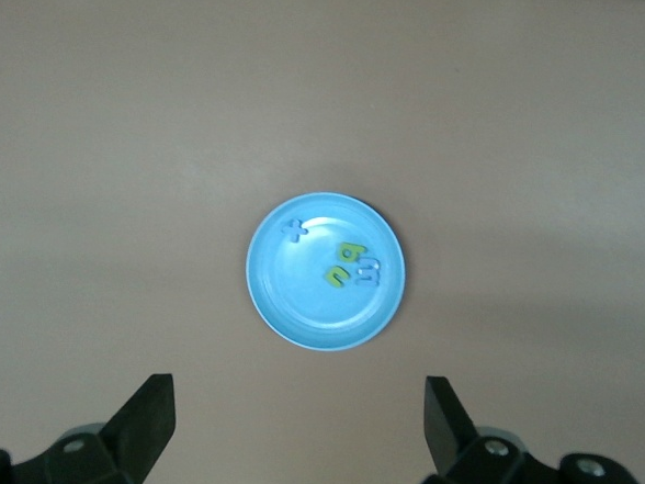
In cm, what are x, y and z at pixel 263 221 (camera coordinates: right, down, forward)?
(-7.3, -2.6, 53.3)

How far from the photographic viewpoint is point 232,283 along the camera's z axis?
576 mm

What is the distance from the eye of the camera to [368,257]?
539 mm

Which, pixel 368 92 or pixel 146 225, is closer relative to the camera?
pixel 368 92

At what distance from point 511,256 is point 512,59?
236 mm

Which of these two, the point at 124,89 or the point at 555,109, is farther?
the point at 124,89

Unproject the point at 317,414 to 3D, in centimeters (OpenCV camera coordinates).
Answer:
(-0.6, 23.2, 57.3)

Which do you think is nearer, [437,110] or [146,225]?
[437,110]

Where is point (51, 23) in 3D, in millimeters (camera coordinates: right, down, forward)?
(-374, -301, 582)

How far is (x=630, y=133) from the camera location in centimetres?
48.9

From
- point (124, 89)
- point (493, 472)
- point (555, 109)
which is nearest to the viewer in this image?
point (493, 472)

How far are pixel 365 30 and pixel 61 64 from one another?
16.51 inches

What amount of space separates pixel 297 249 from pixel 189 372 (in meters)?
0.236

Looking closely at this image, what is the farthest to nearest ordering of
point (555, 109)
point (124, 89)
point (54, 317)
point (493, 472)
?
point (54, 317), point (124, 89), point (555, 109), point (493, 472)

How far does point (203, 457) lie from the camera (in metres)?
0.603

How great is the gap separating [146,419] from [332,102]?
1.551 ft

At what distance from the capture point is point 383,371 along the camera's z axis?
1.822 ft

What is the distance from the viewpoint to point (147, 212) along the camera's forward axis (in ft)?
1.918

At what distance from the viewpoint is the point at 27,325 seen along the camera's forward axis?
62.6 centimetres

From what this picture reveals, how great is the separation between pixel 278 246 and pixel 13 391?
18.49 inches

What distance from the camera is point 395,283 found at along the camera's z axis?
526 mm

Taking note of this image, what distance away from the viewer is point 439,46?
0.512m

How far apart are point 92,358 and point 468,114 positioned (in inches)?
24.17
